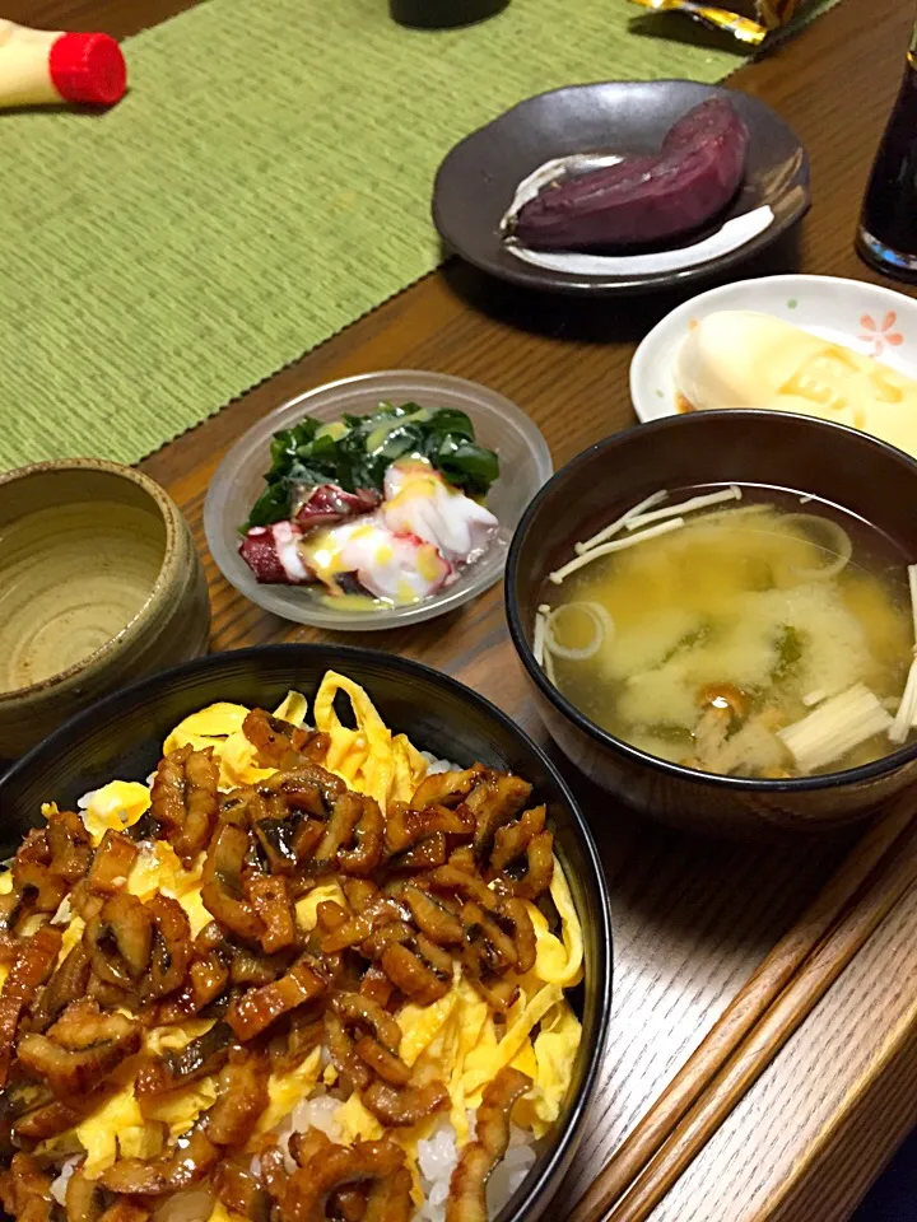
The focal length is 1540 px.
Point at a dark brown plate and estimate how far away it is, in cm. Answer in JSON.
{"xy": [617, 131], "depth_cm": 61.0}
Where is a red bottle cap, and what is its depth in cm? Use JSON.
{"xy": [88, 69], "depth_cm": 67.1}
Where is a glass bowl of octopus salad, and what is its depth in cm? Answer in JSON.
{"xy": [375, 500], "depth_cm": 49.1}
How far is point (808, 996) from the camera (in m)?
0.40
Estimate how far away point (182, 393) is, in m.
0.55
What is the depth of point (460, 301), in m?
0.57
